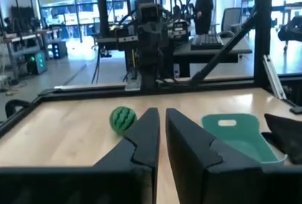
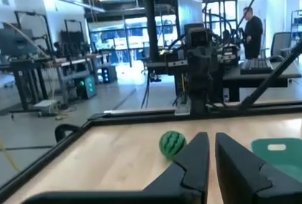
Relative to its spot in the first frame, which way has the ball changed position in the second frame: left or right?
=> right
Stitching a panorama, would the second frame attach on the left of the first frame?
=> yes
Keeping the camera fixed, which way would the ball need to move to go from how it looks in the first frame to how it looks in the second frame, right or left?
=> right
